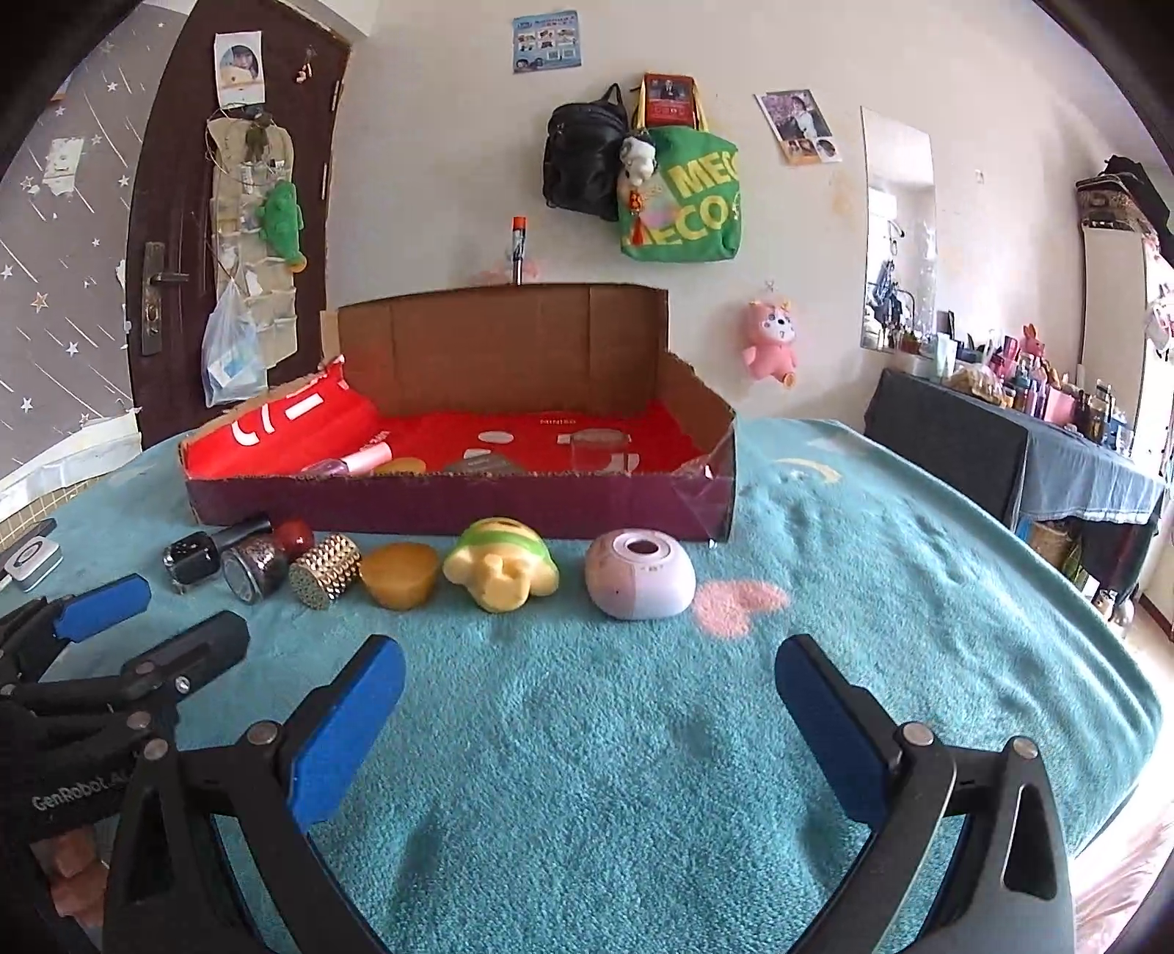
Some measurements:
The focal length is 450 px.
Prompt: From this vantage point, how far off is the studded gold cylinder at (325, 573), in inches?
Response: Roughly 6.7 inches.

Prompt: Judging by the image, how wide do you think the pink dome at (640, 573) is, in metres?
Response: I'd put it at 0.046 metres.

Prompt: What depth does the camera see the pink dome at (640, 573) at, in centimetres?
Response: 17.3 centimetres or so.

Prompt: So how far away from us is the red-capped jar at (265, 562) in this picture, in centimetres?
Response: About 17.5 centimetres from the camera.

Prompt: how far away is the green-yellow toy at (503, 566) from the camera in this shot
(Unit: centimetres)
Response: Depth: 16.9 centimetres.

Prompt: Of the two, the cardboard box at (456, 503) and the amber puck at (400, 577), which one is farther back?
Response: The cardboard box is farther.

